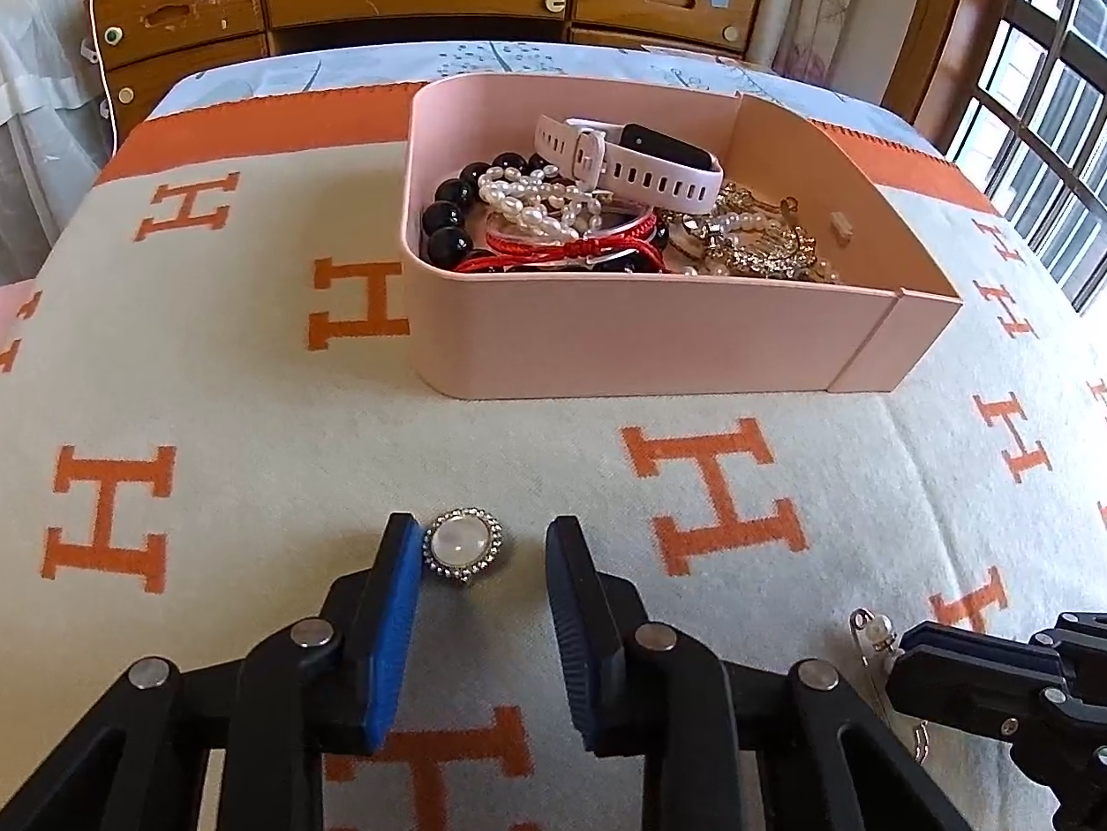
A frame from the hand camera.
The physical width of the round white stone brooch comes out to 0.8 inches.
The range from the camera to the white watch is 6.4 inches.
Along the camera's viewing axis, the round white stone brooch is 5.1 inches out.
